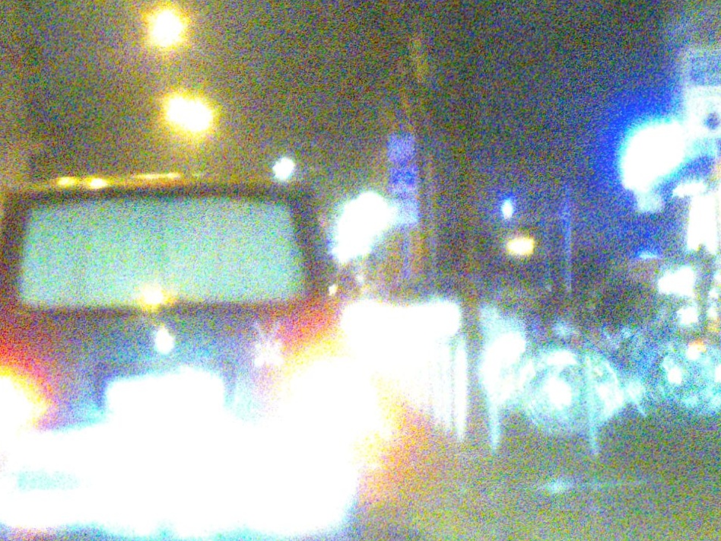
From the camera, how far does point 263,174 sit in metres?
11.7

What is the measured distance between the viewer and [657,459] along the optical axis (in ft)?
64.5

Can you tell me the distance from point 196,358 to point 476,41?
31.0 m

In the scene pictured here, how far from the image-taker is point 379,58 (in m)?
41.2

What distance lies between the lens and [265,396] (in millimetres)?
11639

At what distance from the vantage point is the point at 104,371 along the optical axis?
456 inches

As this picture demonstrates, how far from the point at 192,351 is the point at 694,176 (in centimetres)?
1042

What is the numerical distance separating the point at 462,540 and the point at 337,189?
3.15m

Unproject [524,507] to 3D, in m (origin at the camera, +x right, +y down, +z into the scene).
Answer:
(1.02, 1.47, 16.31)

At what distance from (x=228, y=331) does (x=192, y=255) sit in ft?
1.28

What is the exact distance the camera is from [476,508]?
1605 centimetres

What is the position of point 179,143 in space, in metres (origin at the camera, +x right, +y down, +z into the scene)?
(-0.80, -0.56, 11.63)

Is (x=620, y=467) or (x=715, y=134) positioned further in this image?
(x=715, y=134)

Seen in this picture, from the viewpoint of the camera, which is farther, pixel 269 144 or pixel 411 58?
pixel 411 58

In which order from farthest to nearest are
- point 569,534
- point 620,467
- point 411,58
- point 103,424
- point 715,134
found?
point 411,58
point 715,134
point 620,467
point 569,534
point 103,424

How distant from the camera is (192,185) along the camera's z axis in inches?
467

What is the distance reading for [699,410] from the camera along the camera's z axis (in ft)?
76.7

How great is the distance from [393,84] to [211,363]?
3168 cm

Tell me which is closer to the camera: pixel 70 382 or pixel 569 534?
pixel 70 382

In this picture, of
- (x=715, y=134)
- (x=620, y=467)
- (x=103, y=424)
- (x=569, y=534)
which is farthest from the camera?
(x=715, y=134)

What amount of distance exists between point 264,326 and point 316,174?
0.72 m

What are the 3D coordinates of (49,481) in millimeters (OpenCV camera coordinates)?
(-1375, 922, 11449)

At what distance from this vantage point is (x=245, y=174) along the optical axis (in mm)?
11748
